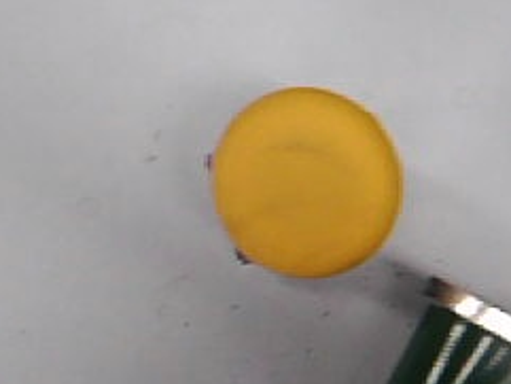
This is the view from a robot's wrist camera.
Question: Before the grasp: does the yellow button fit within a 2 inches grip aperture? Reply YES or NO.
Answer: YES

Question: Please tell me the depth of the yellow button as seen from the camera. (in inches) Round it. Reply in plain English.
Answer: Roughly 8 inches from the viewpoint.

